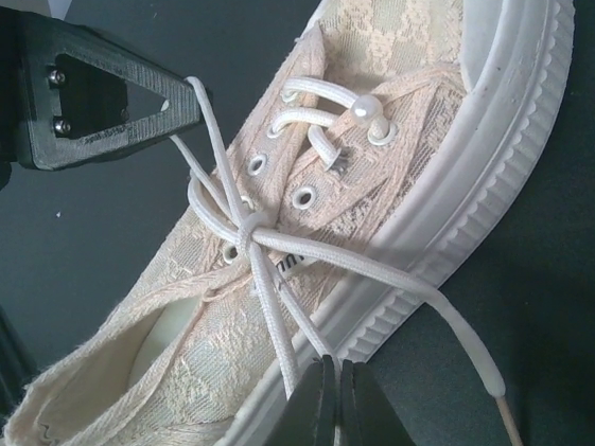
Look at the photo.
Tell me whether the shoe at <392, 138> is above or below the gripper axis in the wrist view, and how far. (Unit: centimeters)
Up 4.4 cm
my fingertips and the ribbed pale sole at <357, 336>, less than 10 cm apart? Write 1 for yes and 0 for no.
1
How should I move, left or right, to get my gripper in line with the shoe at <392, 138>?
Right
How much distance separates the camera from the shoe at <392, 138> in centimeters?
12.7 cm
